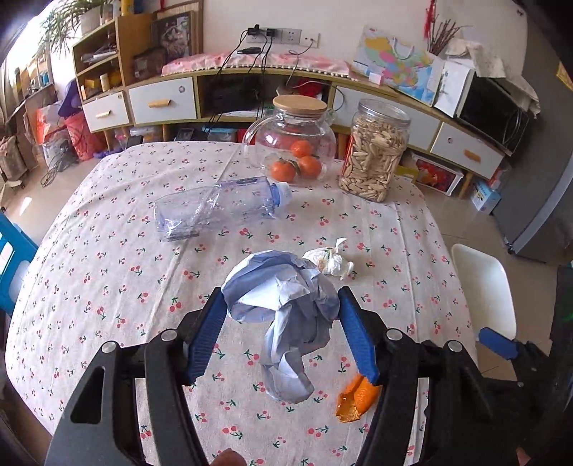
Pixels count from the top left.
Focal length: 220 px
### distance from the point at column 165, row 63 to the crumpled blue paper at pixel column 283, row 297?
50.4 in

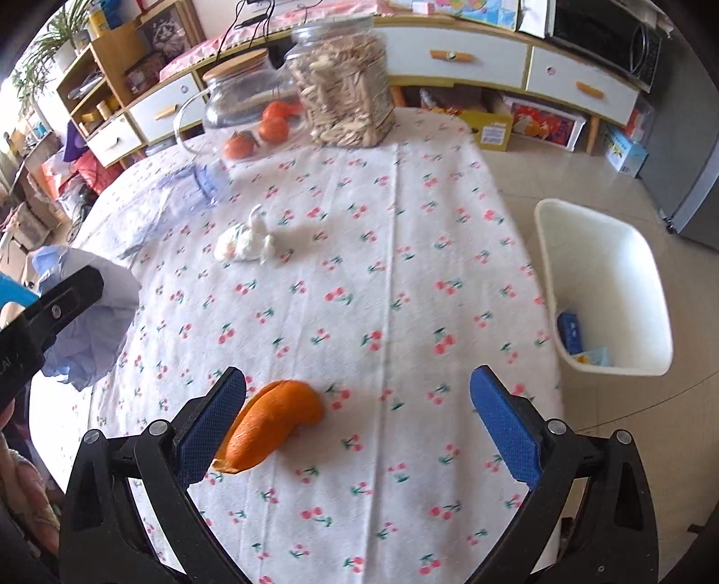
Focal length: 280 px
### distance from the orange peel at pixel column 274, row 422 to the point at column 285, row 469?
1.6 in

